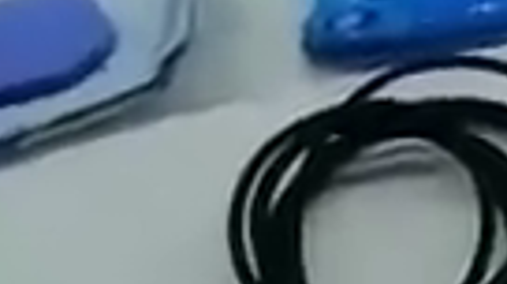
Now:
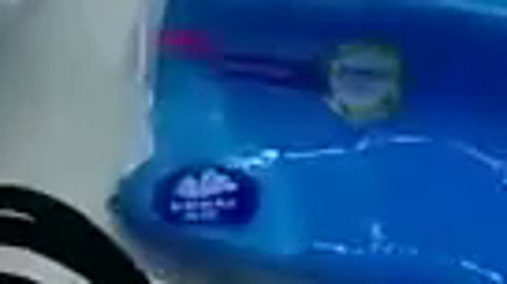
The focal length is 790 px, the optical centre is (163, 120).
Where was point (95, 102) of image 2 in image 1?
[272, 23]
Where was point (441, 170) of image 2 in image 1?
out of view
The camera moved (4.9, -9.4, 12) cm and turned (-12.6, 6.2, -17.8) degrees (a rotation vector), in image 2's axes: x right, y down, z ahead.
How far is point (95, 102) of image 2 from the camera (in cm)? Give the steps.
Match in image 1: (272, 23)
Lens distortion: small
Corrected for the turn = (272, 23) rotated by (12.6, -6.2, 17.8) degrees = (243, -129)
Parallax in y = -129 − 102 = -231 px
Pixels from centre = -129 − 120 = -249 px
Depth = (focal length × move down − pixels from centre × move ahead) ÷ parallax = (790 × (-9.4) − (-249) × 12) ÷ (-231) = (-7426 − (-2988)) ÷ (-231) = -4438 ÷ (-231) = 19.2 cm
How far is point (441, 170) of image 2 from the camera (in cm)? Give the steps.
Match in image 1: out of view, so can't triangulate
Depth by eye ≈ 15.3 cm
